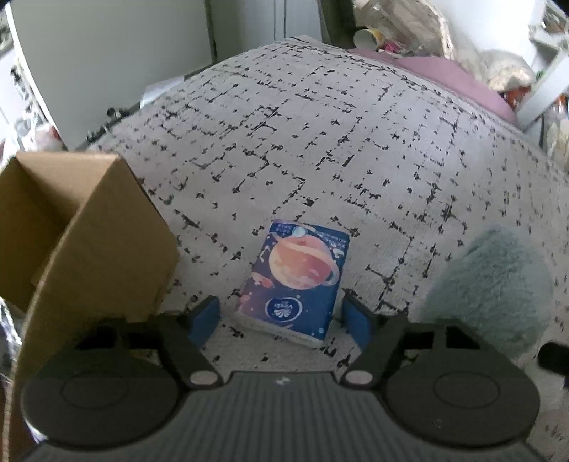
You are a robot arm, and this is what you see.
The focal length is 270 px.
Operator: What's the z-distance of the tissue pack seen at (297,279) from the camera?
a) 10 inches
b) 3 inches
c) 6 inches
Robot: c
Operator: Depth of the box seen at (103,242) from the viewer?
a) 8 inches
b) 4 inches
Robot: b
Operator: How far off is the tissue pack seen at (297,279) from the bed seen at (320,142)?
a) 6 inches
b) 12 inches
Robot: a
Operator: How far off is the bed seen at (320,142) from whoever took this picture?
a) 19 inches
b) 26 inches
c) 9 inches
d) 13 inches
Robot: c
